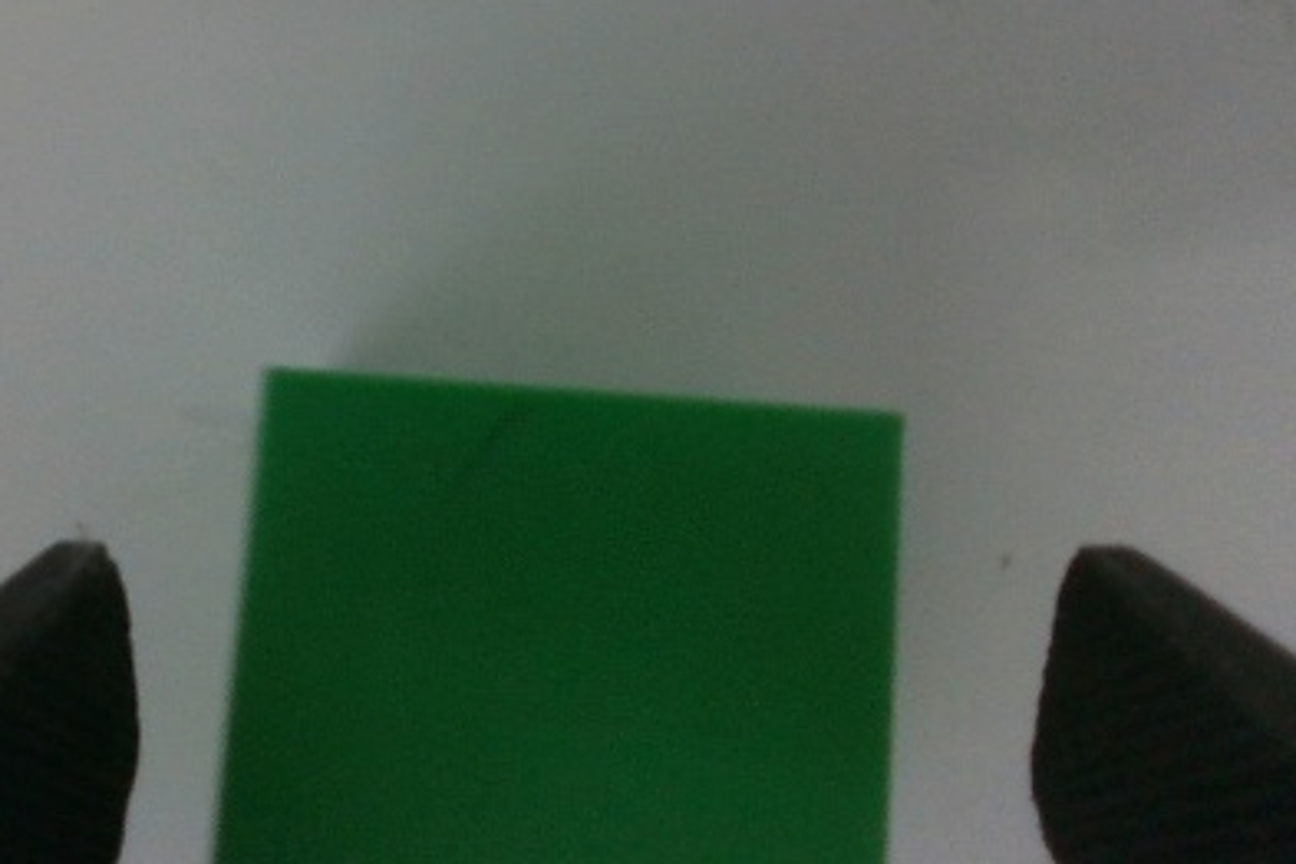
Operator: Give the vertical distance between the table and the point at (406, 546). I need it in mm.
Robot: 50 mm.
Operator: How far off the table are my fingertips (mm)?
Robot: 40 mm.
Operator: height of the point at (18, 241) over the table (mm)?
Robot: 0 mm.
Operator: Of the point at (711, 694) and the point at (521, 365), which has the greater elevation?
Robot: The point at (711, 694).
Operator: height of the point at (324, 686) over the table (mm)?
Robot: 51 mm.
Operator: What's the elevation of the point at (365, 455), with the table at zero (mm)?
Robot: 50 mm.
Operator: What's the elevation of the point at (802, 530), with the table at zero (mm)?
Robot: 49 mm.
